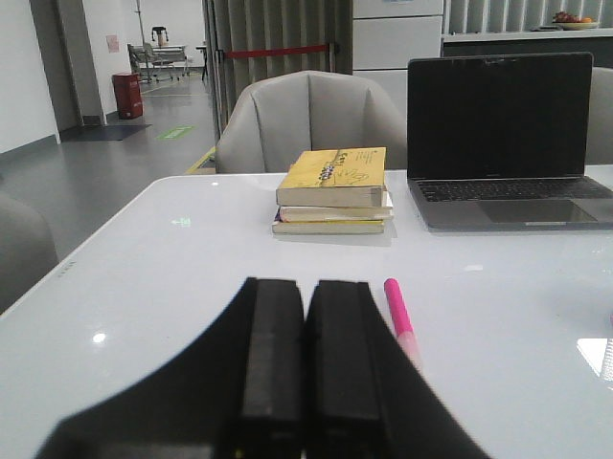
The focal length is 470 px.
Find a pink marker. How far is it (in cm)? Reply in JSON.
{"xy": [403, 327], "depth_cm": 41.9}
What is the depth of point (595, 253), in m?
0.562
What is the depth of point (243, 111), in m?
1.144
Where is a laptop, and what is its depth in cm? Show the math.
Pixel: (496, 123)
Opposite edges: (408, 146), (585, 140)
Span in the image = √((585 - 408)² + (146 - 140)²) = 177 px
Physical span ≈ 29.7 cm
Distance from the camera = focal length × physical span / span in the image = 470 × 29.7 / 177 = 78.9 cm
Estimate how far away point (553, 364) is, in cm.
38.8
